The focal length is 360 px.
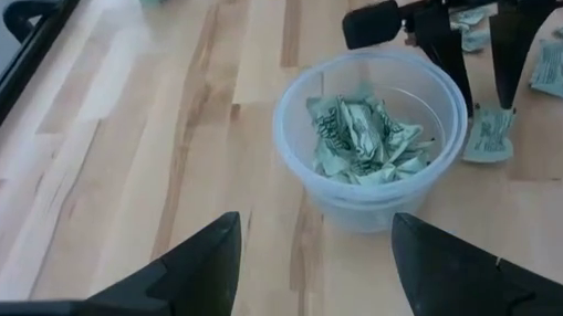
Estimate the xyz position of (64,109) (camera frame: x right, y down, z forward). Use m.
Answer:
(-0.237, -0.052, 0.393)

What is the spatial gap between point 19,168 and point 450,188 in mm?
394

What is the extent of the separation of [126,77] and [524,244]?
0.402 m

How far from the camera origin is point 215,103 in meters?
0.353

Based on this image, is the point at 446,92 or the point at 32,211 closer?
the point at 446,92

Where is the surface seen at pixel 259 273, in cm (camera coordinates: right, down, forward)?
(-1.5, 8.0, 24.7)

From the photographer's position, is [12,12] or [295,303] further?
[12,12]

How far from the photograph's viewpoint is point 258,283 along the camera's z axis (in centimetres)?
24.3

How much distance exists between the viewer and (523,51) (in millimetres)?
248

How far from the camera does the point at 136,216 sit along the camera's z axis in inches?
11.60

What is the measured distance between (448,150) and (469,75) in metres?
0.169

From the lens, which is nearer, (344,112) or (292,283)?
(344,112)

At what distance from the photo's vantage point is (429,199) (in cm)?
25.3

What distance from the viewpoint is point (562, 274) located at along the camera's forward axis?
0.210 meters

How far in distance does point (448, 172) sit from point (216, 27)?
30.7 cm

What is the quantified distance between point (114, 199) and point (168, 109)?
10.3cm

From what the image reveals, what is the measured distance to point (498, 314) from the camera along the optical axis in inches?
2.37

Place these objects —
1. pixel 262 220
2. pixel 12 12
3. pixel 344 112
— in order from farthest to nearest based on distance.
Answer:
pixel 12 12
pixel 262 220
pixel 344 112

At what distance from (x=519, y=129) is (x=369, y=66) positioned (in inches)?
5.33

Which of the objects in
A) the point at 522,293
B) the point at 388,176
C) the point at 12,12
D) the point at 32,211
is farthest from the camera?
the point at 12,12

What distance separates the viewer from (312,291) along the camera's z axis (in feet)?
0.764

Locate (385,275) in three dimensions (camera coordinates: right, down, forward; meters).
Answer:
(0.067, 0.076, 0.229)

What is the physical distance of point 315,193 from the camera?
0.195 m
